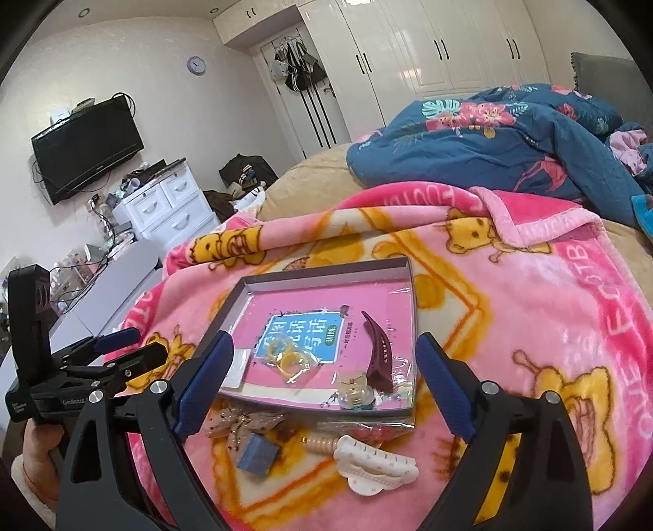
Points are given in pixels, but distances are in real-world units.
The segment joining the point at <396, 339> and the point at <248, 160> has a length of 90 inches.
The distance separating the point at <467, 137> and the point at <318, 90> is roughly 115 inches.
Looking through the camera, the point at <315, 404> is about 10 inches away.
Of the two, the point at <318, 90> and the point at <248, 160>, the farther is the point at <318, 90>.
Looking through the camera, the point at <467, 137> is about 16 inches away.
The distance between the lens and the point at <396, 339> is 12 inches.
